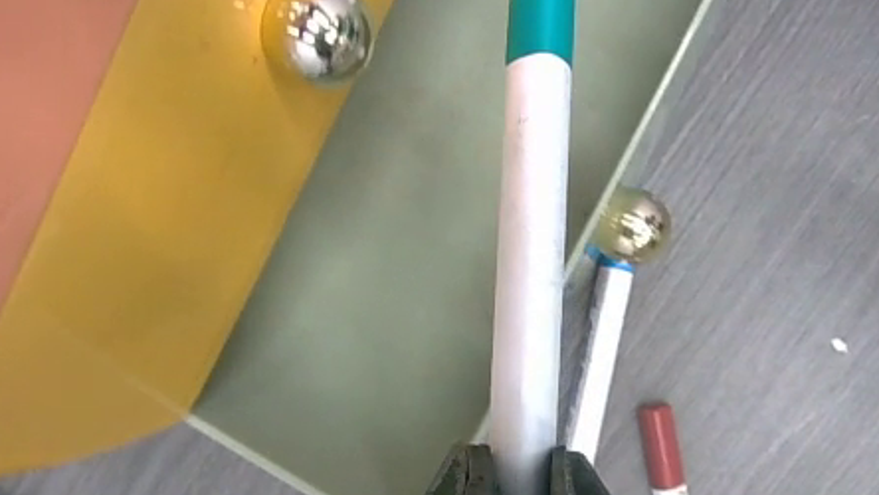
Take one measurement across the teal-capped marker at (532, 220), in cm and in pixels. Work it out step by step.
Real size ≈ 1.2 cm
Edge pixels: (500, 219), (565, 222)
Size in the image = √((565 − 500)² + (222 − 219)²) = 65 px
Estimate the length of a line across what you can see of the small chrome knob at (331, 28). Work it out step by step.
Real size ≈ 2.2 cm
Edge pixels: (262, 28), (371, 28)
Size in the image = 371 − 262 = 109 px
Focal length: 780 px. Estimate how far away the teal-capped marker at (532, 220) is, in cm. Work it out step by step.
Depth = focal length × real size / size in the image = 780 × 1.2 / 65 = 14.4 cm
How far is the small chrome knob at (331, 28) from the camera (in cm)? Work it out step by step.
Depth = focal length × real size / size in the image = 780 × 2.2 / 109 = 15.7 cm
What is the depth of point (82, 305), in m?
0.150
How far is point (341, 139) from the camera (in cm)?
27.5
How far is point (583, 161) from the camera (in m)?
0.289
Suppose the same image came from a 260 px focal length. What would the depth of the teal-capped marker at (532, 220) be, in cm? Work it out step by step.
Depth = focal length × real size / size in the image = 260 × 1.2 / 65 = 4.8 cm
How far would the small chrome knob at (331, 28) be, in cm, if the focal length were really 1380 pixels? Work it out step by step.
Depth = focal length × real size / size in the image = 1380 × 2.2 / 109 = 27.9 cm
